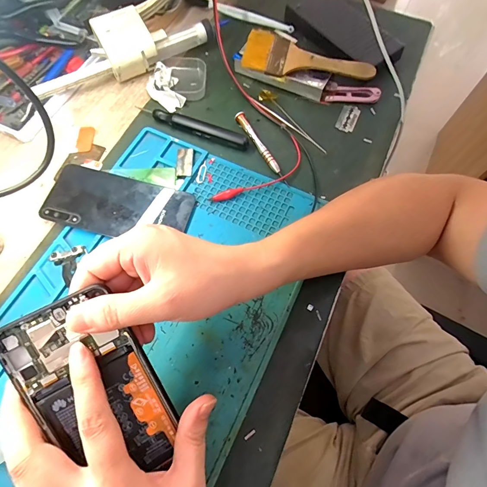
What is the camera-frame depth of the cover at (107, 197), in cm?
35.0
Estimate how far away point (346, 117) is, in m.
0.41
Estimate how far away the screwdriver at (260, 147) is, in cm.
38.4
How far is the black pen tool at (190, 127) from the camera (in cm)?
39.2
